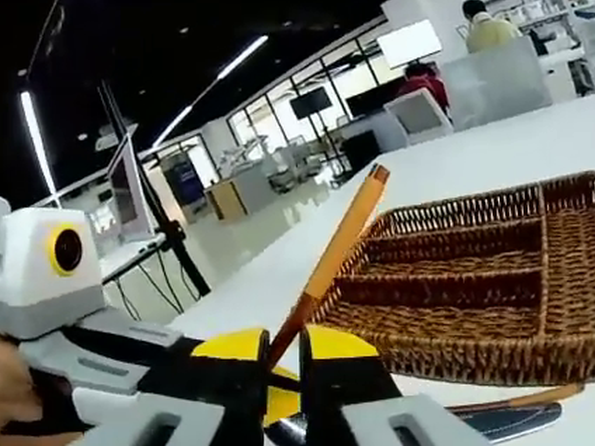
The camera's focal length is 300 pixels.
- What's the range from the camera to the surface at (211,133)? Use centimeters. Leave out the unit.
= 570.5
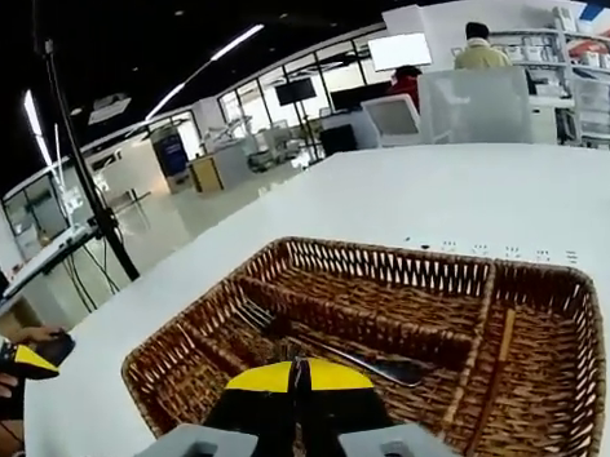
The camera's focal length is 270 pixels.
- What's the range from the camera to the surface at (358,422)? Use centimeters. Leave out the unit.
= 5.9
